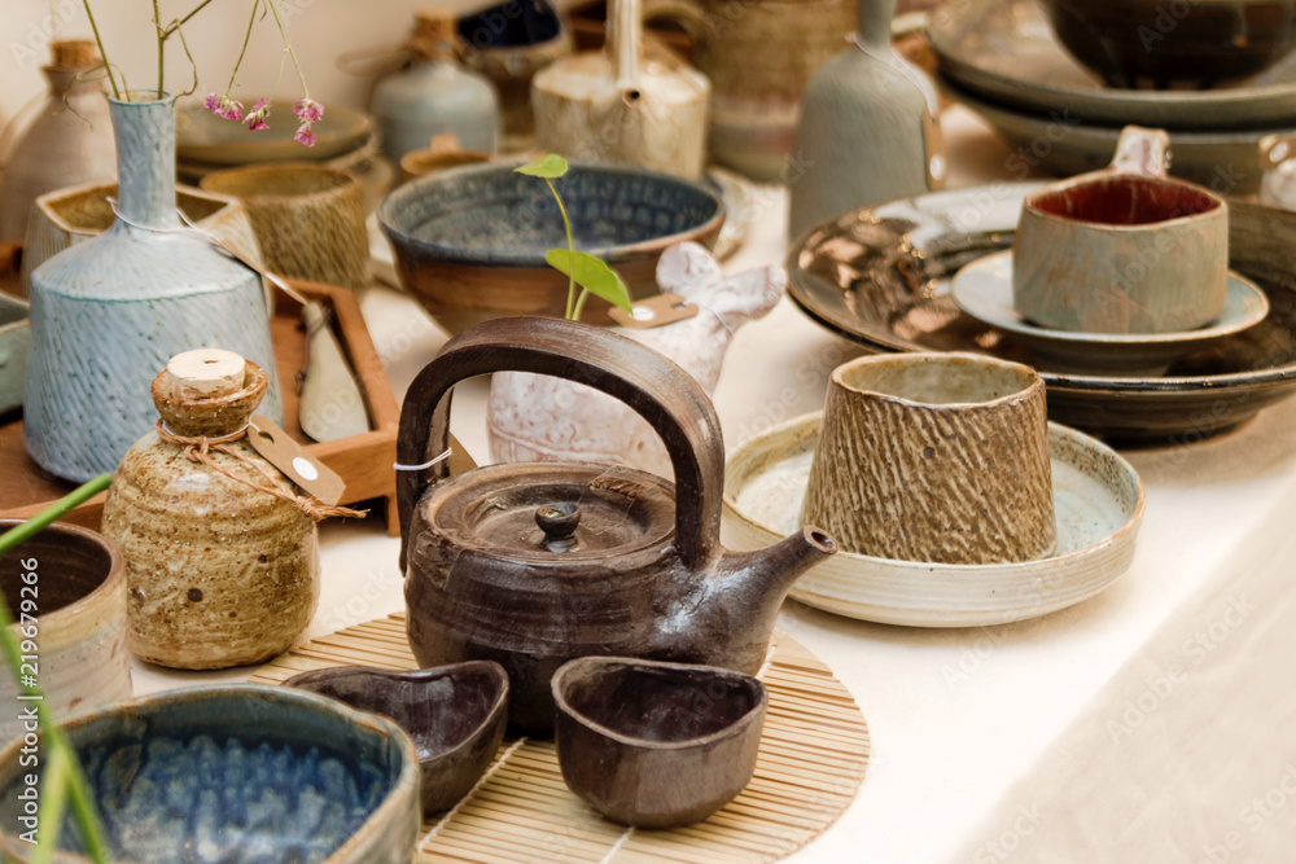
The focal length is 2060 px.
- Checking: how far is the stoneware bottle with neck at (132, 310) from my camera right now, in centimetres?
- 99.3 centimetres.
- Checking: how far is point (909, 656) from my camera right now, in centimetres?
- 97.8 centimetres.
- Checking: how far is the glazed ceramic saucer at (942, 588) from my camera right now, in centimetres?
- 95.3 centimetres.
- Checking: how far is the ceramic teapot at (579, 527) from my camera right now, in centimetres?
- 89.1 centimetres.
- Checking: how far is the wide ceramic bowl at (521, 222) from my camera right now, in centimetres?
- 132.4 centimetres.
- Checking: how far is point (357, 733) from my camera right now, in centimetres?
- 76.5 centimetres.
